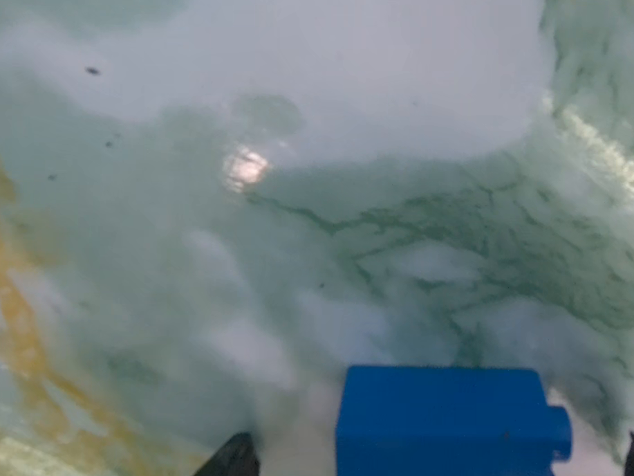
Tell me if the spot at pixel (x=580, y=56) is nearer to the camera than 15 cm.
yes

Tell me if the spot at pixel (x=542, y=99) is nearer to the camera than 10 cm.
yes

Tell me if the spot at pixel (x=282, y=268) is nearer to the camera than 5 cm.
no

Tell me if the blue lego at (x=440, y=467) is nearer to the camera than 10 cm.
yes

